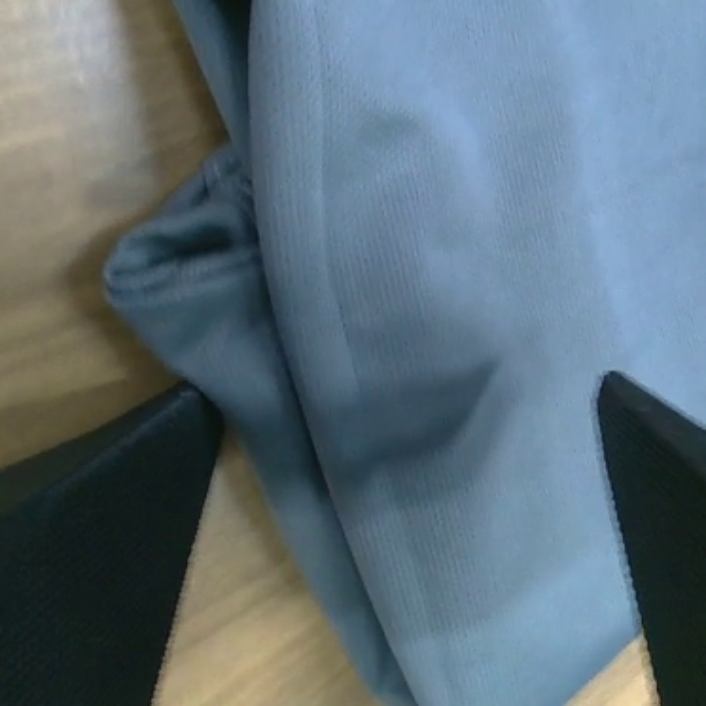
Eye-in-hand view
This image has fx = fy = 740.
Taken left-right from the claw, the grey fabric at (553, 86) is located 0.03 metres right.
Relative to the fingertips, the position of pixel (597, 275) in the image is higher.
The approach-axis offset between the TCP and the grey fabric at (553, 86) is 0.06 metres.
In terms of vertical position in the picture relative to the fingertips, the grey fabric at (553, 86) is further up.
